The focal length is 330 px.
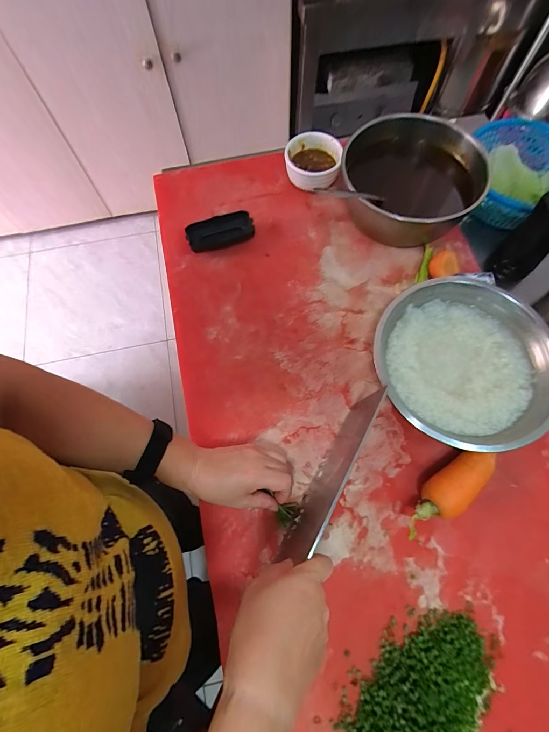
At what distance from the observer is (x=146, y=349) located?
1.35 meters

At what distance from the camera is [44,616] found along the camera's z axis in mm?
164

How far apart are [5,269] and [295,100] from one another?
144.9 cm

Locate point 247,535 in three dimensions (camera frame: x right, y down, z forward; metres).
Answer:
(-0.034, 0.214, 0.410)

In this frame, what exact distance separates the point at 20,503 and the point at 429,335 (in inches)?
17.94

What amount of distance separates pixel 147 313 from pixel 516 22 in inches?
66.59

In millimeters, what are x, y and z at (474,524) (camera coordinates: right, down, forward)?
(251, 199, 409)

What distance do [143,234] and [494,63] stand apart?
1586 millimetres

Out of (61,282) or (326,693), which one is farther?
(61,282)

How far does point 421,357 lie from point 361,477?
17.7 cm

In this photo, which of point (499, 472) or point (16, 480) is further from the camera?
point (499, 472)

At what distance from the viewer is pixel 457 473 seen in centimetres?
39.2

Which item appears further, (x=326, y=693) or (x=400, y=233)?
(x=400, y=233)

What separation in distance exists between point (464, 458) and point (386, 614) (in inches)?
8.10

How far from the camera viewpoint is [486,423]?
40.3 centimetres

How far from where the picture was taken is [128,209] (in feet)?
4.92

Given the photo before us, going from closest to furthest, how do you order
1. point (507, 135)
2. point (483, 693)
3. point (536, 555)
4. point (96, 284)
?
point (483, 693) < point (536, 555) < point (507, 135) < point (96, 284)

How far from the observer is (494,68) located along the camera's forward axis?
1327 mm

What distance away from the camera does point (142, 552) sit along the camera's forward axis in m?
0.33

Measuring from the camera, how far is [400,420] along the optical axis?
0.46 meters

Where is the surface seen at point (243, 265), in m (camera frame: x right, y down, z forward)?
(-0.051, -0.165, 0.556)

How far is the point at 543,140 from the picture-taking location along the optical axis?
0.59 m

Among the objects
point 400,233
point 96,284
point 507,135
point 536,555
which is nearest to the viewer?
point 536,555
